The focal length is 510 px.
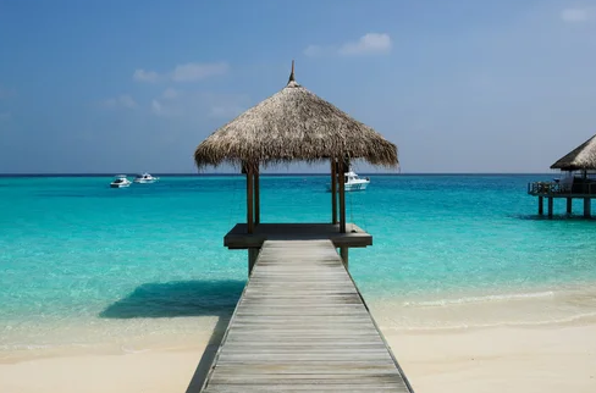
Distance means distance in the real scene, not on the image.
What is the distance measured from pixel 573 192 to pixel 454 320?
63.6 feet

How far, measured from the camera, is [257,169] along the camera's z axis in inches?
346

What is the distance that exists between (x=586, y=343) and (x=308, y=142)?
468 centimetres

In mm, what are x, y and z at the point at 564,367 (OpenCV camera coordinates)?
(2956, 1901, 5680)

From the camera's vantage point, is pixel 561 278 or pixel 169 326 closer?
pixel 169 326

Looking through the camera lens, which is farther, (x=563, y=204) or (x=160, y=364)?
(x=563, y=204)

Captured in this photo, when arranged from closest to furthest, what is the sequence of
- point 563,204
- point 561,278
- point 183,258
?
point 561,278 < point 183,258 < point 563,204

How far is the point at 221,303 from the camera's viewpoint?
8628 millimetres

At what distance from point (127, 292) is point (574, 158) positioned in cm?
2101

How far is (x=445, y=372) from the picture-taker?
552 centimetres

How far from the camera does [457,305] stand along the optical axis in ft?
28.1

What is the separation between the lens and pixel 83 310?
8.30 m

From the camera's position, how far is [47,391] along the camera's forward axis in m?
5.15

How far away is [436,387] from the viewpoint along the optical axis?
516 cm

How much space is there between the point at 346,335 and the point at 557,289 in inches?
288

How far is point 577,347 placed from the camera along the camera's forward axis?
20.8ft

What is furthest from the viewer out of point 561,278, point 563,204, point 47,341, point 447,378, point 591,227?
point 563,204

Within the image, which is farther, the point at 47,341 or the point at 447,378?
the point at 47,341

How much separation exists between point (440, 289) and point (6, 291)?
8309 millimetres

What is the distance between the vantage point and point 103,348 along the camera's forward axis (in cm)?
644

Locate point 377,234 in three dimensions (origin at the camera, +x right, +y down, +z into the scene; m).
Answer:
(2.91, 1.40, 18.52)

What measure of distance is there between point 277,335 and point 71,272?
899 centimetres

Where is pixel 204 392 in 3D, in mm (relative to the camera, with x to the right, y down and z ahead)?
(-555, 1163, 3019)
